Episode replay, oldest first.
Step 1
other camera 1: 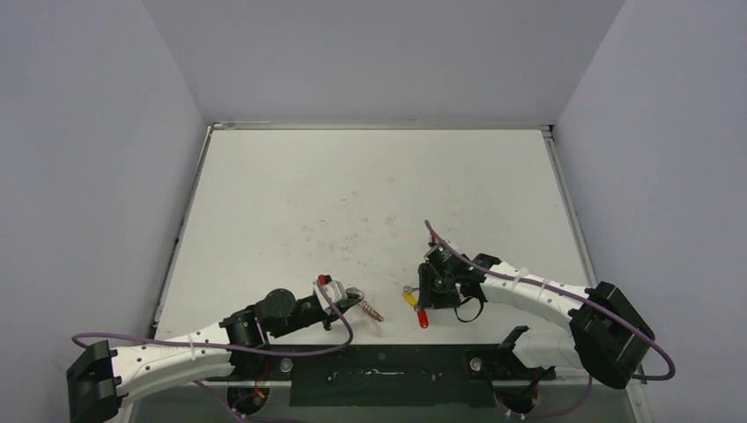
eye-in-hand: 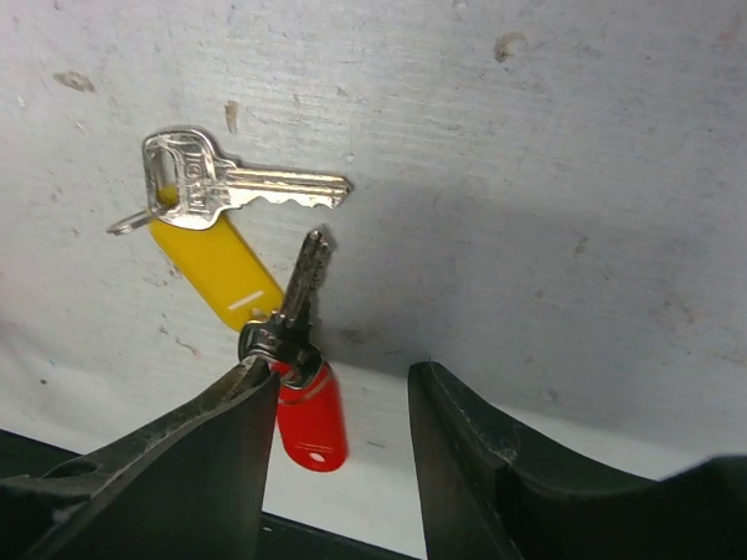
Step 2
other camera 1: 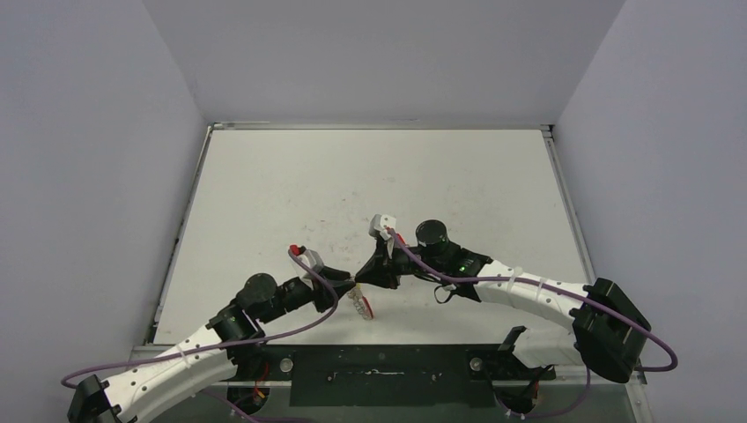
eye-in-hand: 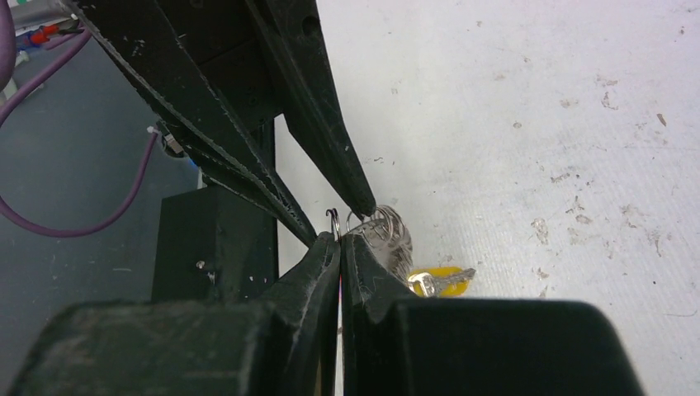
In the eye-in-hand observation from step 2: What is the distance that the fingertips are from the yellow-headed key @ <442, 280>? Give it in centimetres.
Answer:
16.1
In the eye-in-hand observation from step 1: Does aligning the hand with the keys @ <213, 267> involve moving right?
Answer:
No.
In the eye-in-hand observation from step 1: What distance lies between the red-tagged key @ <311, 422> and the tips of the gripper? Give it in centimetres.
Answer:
3.0
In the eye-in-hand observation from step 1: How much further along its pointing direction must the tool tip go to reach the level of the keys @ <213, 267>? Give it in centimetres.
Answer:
2.0
